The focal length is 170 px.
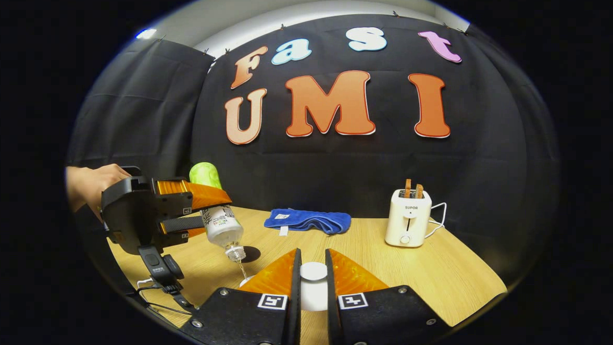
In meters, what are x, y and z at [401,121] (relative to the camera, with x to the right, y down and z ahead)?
(0.331, -0.206, 0.489)

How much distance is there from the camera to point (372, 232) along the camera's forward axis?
497 millimetres

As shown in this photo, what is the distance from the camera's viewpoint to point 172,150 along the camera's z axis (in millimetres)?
817

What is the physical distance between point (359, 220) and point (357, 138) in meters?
0.361

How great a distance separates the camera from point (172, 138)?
812 mm

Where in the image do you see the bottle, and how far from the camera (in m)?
(222, 229), 0.219 m

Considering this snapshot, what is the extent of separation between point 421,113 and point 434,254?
0.514 m

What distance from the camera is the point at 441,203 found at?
0.459 meters

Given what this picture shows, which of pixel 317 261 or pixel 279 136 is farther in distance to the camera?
pixel 279 136

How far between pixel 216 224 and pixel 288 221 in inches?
16.44

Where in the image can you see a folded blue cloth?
(307, 220)

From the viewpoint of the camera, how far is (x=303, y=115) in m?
0.638

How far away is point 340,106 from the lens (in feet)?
1.875

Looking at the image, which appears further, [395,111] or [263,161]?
[263,161]

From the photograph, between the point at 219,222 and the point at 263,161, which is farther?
the point at 263,161

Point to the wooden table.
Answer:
(445, 276)

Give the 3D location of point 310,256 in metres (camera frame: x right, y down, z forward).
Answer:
(0.010, 0.258, 0.396)

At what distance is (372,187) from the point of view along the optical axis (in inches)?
22.73

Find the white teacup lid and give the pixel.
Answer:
(313, 292)

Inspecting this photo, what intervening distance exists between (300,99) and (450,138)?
618 mm

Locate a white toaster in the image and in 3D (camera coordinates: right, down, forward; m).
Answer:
(407, 224), at (0.264, 0.154, 0.355)

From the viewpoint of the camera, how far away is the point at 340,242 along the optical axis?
0.463 metres
